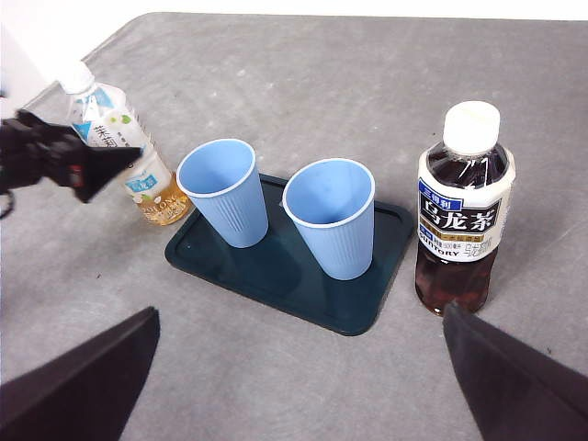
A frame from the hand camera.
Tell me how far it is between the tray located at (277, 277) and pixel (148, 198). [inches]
Estimated: 7.2 in.
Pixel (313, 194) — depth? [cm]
Roughly 40.9 cm.
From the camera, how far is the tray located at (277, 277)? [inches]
Looks like 17.5 in.
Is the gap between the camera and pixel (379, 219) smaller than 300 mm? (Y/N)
N
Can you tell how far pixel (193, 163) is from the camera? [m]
0.440 m or so.
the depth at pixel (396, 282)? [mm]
Roughly 417 mm.
